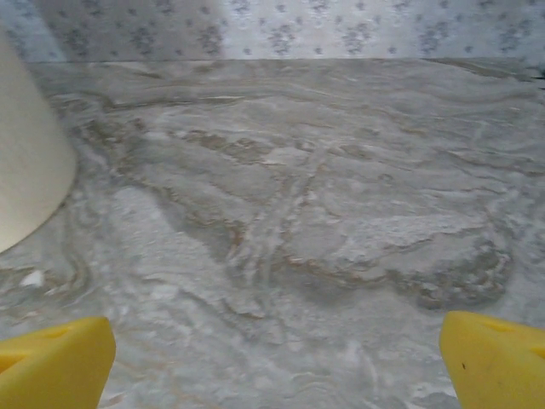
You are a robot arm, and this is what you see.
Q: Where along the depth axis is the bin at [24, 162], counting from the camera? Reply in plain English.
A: The depth is 0.321m.
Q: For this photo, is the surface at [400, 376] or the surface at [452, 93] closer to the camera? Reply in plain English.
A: I'd say the surface at [400, 376].
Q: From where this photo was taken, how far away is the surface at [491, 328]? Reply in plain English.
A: I'd say 0.079m.
